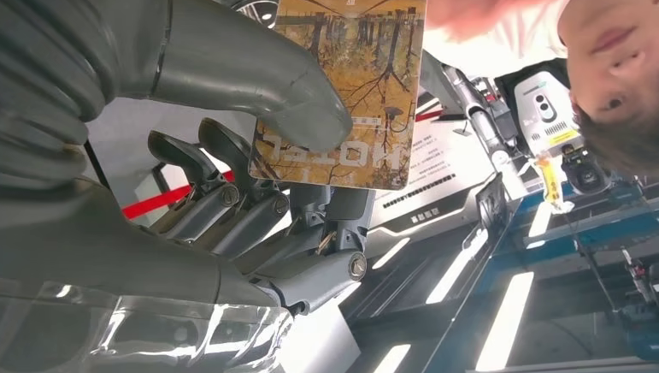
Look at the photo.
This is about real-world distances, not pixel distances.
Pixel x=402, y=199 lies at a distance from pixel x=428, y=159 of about 1.03 m.
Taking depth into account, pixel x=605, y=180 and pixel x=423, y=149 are 6.11 m apart.
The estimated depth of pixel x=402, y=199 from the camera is 7.94 m.
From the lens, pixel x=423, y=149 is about 7.71 m away.
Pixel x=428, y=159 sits 7.64 m from the camera.
